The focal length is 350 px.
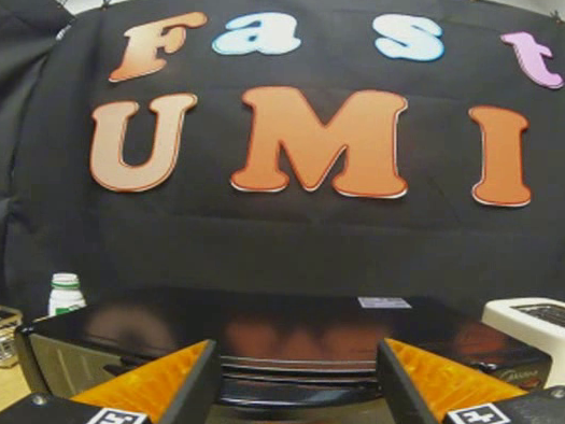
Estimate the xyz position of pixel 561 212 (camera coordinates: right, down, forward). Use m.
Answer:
(0.648, -0.006, 0.634)

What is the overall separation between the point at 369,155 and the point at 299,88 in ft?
0.757

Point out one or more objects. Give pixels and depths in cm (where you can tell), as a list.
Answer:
- white bottle (66, 294): 40.5 cm
- black toaster oven (290, 339)
- white toaster (559, 339): 25.9 cm

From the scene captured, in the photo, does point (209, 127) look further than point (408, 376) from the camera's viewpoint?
Yes

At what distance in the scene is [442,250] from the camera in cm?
66.2

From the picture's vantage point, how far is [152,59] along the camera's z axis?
0.796 m

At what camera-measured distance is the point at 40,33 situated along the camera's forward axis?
0.794 m

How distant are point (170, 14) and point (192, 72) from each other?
10.88 inches

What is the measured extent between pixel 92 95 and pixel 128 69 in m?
0.129

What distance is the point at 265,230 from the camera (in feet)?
2.329

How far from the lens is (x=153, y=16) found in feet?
2.689

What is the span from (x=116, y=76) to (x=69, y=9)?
23.42 inches

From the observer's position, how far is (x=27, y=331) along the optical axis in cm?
18.0

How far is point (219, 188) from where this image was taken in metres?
0.731

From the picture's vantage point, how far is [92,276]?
2.475ft

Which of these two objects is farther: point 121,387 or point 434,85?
point 434,85

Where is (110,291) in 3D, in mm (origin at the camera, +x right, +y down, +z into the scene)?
(-411, 210, 746)

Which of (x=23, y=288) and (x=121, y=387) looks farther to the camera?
(x=23, y=288)
